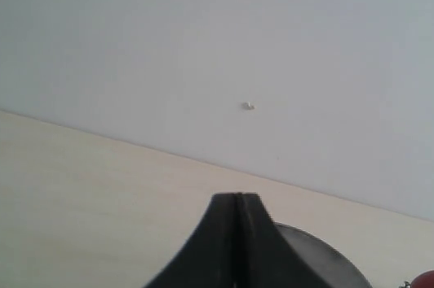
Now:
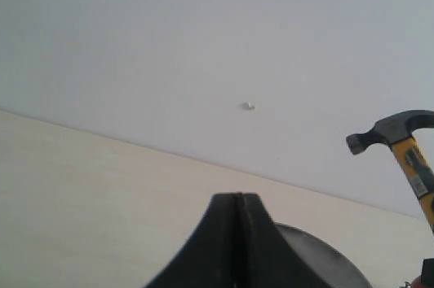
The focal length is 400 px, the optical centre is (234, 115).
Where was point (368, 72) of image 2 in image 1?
[367, 72]
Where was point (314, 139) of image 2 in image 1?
[314, 139]
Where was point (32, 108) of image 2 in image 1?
[32, 109]
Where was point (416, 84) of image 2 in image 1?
[416, 83]
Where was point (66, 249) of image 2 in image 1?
[65, 250]
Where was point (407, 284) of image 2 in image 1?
[407, 284]
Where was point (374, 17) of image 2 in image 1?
[374, 17]
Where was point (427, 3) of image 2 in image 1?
[426, 3]
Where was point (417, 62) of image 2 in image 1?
[416, 61]
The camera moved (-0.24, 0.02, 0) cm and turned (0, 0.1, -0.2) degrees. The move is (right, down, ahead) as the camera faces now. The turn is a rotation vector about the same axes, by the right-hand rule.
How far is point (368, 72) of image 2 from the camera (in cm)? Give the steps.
In image 1: (367, 72)
Lens distortion: small
With the camera's turn undone = (367, 72) rotated by (0, -0.1, 0.2) degrees = (366, 72)
Shift in x = 366 - 368 = -2 px, too small to triangulate
Estimated depth ≈ 67.6 cm
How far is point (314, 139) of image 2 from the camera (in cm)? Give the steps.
In image 1: (314, 139)
Lens distortion: small
With the camera's turn undone = (314, 139) rotated by (0, -0.1, 0.2) degrees = (313, 139)
Shift in x = 313 - 314 = -1 px, too small to triangulate
Estimated depth ≈ 72.1 cm
